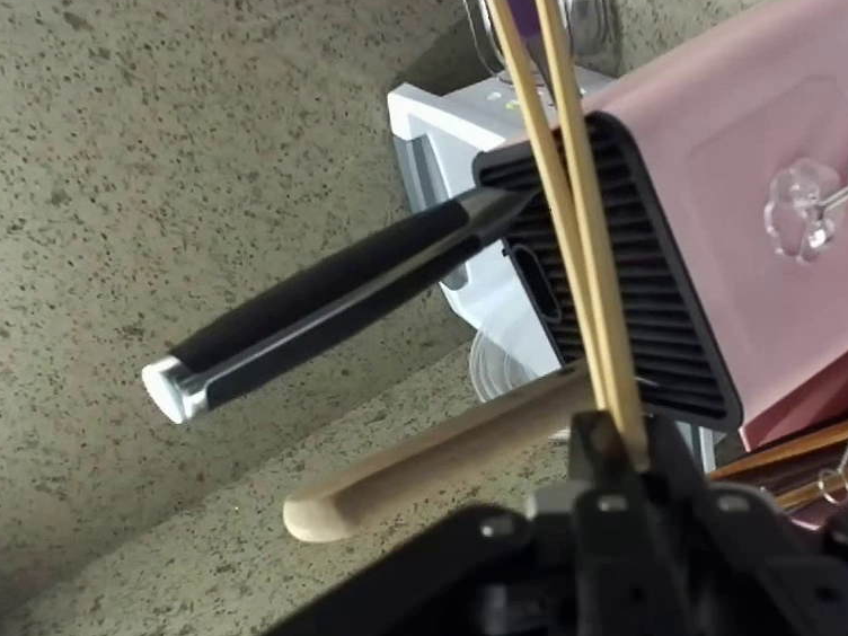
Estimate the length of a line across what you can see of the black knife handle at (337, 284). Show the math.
Real size ≈ 2.1 cm
Edges: (323, 259), (362, 329)
Size in pixels = sqrt((362 - 323)^2 + (329 - 259)^2) = 80 px
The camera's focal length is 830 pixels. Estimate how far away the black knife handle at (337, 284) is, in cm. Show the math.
Distance from the camera = focal length * real size / size in pixels = 830 * 2.1 / 80 = 21.8 cm
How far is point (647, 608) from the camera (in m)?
0.10
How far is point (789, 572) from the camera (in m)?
0.10
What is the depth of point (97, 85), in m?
0.51
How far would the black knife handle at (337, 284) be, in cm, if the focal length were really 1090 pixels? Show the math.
Distance from the camera = focal length * real size / size in pixels = 1090 * 2.1 / 80 = 28.6 cm
